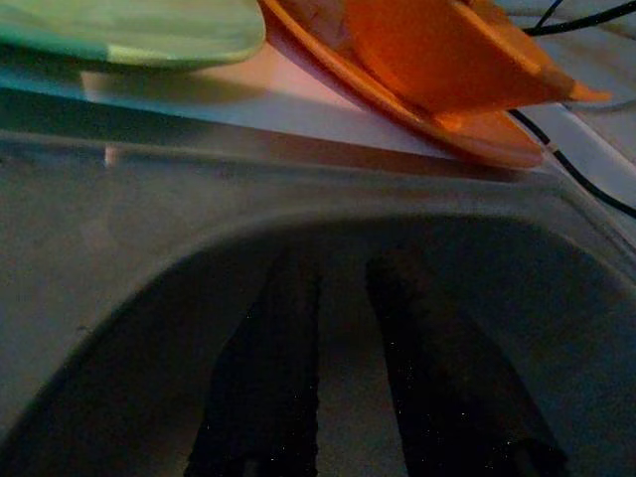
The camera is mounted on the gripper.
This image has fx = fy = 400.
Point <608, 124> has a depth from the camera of 35.8cm.
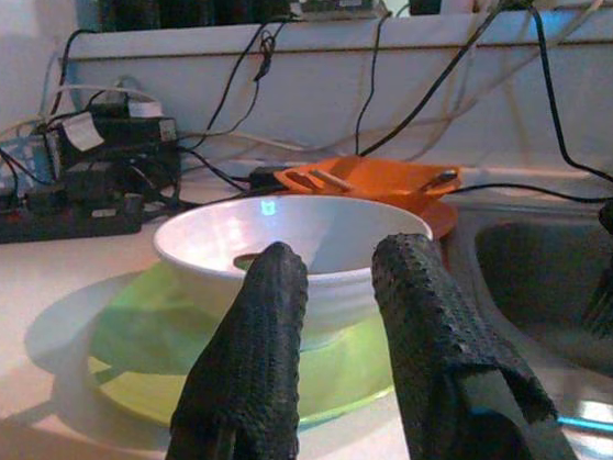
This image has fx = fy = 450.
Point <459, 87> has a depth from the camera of 59.2cm.
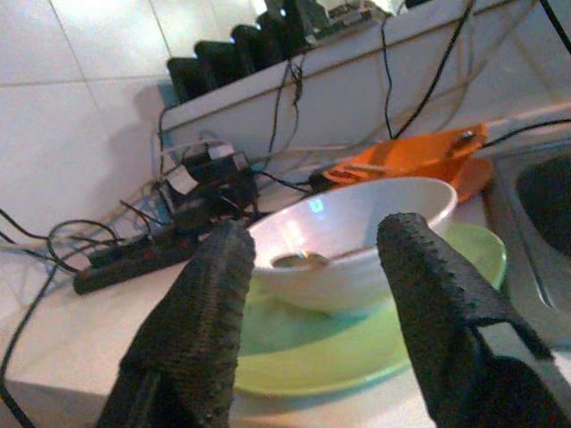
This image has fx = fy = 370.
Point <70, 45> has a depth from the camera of 69.3cm.
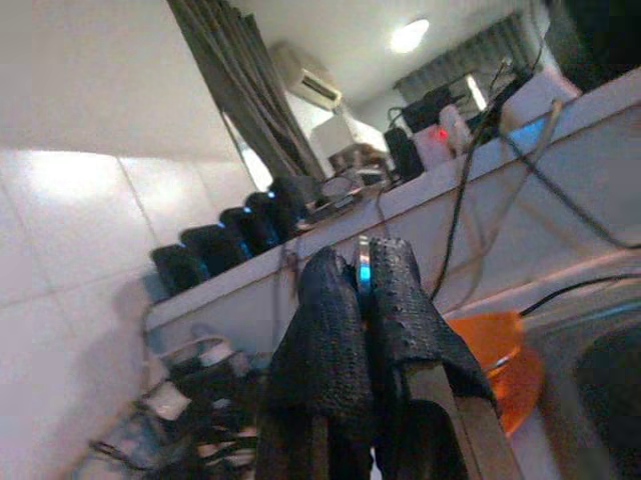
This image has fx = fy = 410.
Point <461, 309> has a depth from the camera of 59.2cm.
